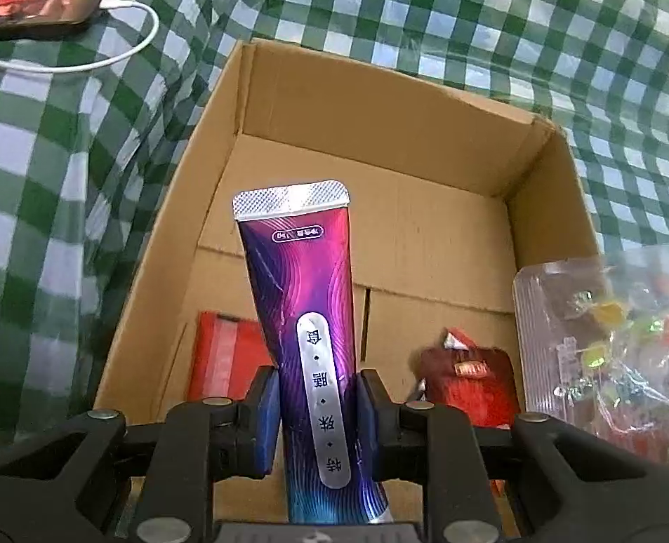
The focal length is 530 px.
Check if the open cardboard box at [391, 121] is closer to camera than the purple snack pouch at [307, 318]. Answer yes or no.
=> No.
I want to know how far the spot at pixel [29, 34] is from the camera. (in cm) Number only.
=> 28.9
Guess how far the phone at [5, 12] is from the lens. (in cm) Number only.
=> 28.9
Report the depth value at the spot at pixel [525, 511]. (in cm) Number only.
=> 8.0
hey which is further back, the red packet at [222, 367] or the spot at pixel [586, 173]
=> spot at pixel [586, 173]
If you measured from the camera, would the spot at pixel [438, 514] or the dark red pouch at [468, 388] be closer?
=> spot at pixel [438, 514]
